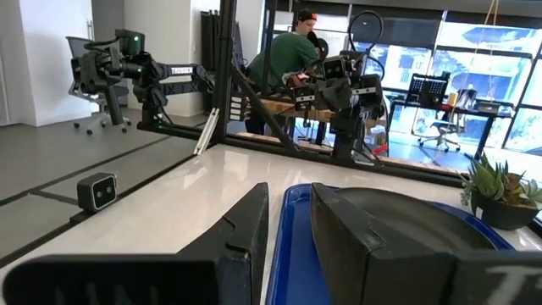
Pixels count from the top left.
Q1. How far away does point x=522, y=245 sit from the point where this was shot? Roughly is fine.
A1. The depth is 46 centimeters.

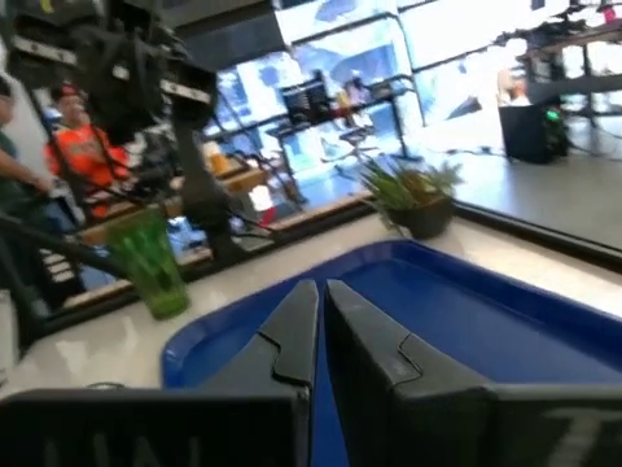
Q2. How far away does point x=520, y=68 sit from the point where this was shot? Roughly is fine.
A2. The depth is 375 centimeters.

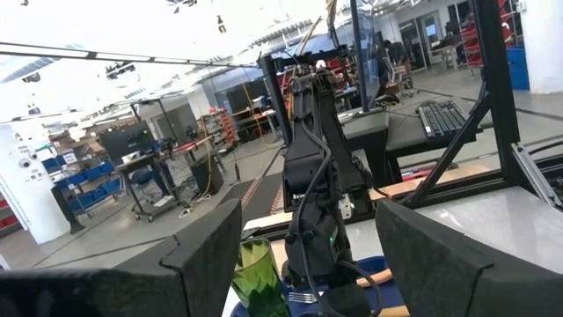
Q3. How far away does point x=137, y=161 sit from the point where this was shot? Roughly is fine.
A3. The depth is 445 centimeters.

